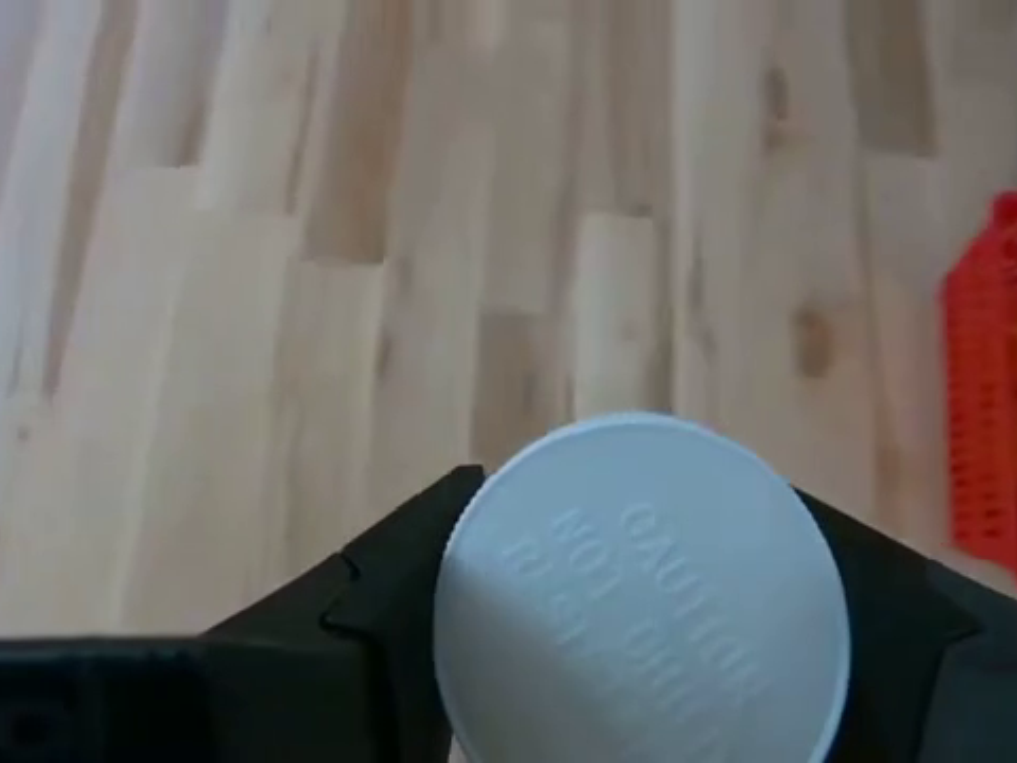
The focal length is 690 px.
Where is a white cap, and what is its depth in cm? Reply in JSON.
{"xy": [645, 626], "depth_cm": 7.5}
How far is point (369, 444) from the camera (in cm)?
29.3
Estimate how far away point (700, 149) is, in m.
0.334
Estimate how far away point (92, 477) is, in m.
0.285
